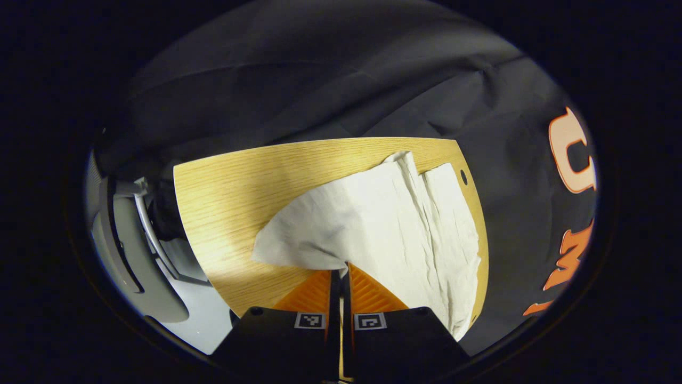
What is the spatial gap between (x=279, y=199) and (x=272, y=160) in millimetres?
39

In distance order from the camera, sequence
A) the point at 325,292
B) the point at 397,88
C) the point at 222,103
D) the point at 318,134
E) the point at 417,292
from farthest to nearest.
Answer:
the point at 318,134
the point at 397,88
the point at 222,103
the point at 417,292
the point at 325,292

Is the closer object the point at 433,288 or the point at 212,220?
the point at 212,220

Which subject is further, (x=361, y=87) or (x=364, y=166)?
(x=361, y=87)

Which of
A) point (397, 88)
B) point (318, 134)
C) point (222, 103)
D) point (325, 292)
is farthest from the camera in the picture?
point (318, 134)

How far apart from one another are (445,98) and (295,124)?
1.932ft

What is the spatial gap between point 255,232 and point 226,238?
0.02 metres

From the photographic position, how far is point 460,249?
0.32 meters

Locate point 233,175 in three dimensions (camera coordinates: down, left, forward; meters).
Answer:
(-0.017, 0.085, 0.116)

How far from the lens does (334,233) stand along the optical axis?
0.15 meters

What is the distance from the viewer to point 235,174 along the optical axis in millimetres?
118

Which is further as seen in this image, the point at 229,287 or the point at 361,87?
the point at 361,87

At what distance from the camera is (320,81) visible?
423mm

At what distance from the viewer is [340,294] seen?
0.289 ft

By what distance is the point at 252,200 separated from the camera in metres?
0.12

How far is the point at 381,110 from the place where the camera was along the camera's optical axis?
595mm

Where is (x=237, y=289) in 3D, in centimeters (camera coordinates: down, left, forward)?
(8.5, 8.0, 9.6)

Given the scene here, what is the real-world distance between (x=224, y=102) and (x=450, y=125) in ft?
2.56

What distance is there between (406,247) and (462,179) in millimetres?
424

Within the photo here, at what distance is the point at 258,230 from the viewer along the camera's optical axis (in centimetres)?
12.0

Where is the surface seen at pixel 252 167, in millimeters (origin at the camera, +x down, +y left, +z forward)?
(-26, 72, 127)

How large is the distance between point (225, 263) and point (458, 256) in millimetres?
429

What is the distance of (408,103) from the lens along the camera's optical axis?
51.5cm
